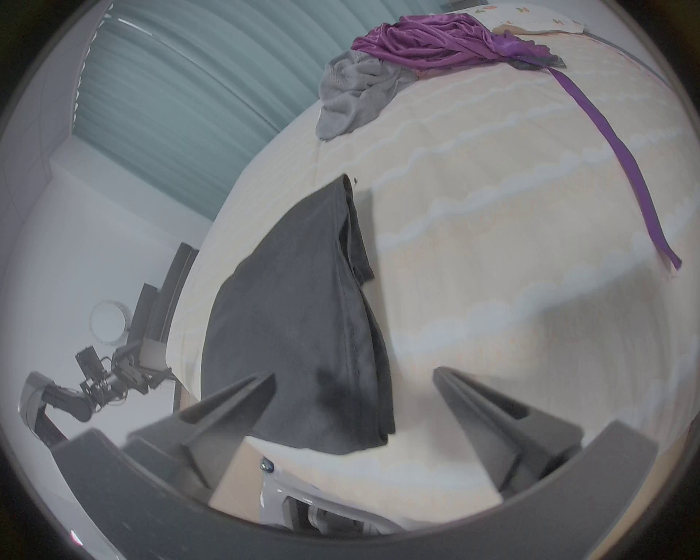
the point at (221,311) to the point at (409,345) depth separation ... 15.5 centimeters
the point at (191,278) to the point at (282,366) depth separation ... 58.2 centimeters
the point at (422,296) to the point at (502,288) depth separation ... 2.6 centimeters
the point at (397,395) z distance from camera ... 9.4 centimeters
